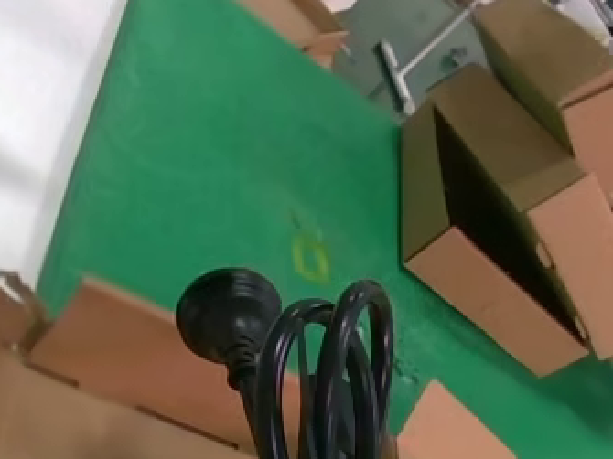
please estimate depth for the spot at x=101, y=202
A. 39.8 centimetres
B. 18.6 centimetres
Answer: A.
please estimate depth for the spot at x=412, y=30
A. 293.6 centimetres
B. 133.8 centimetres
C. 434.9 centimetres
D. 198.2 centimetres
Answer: C.
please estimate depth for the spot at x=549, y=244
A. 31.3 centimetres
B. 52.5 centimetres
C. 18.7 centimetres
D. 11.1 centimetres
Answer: B.
